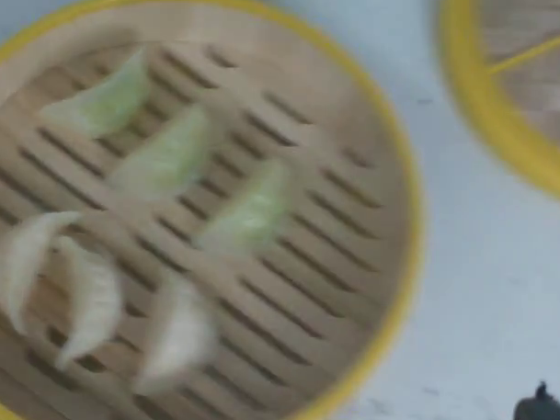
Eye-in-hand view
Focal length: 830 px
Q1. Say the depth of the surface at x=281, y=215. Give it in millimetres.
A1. 404

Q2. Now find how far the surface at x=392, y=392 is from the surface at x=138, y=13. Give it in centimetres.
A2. 22.1

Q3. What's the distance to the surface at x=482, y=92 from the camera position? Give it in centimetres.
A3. 45.6

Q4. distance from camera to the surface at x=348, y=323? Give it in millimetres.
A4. 382

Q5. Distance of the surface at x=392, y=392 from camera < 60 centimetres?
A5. yep

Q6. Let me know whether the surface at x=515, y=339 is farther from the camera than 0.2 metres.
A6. yep

